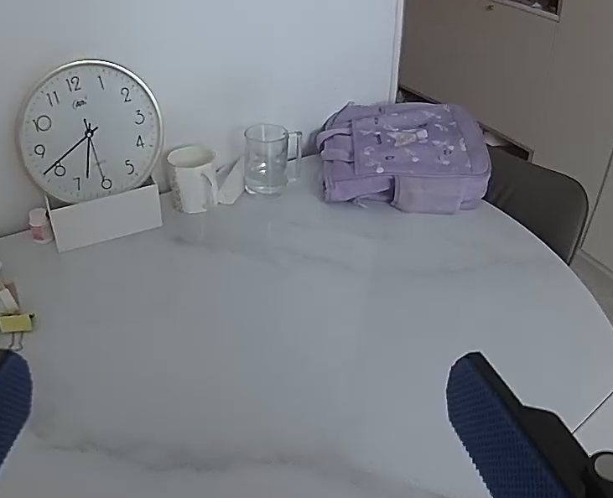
Estimate how far from the lens the surface at 410,154 is. [millimeters]
968mm
Depth-wise, how much farther is the surface at 559,230 than the surface at 525,484? [millimeters]
824mm
The surface at 427,80: more than 2000mm from the lens or not? (Y/N)
Y
Of the surface at 257,270 and the surface at 64,434, which lies nearer to the camera?
the surface at 64,434
How far are the surface at 370,289 and the surface at 257,270 from each other? [millimeters]
178mm
Camera distance of the surface at 370,289? [millimeters]
788mm
